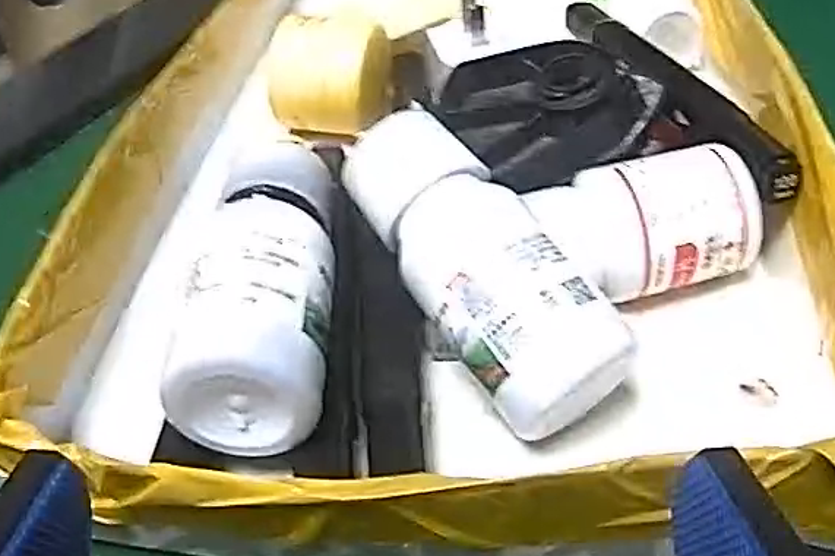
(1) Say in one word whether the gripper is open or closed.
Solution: Open
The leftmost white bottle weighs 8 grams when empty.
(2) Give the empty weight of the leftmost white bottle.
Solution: 8 grams
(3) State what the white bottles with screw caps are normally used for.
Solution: They are used to store contents such as pills or tablets.
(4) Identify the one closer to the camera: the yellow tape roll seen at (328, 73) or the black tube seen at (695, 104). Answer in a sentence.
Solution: That's the black tube.
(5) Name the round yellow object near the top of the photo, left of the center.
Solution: A roll of tape
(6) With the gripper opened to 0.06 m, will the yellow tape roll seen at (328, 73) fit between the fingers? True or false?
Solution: true
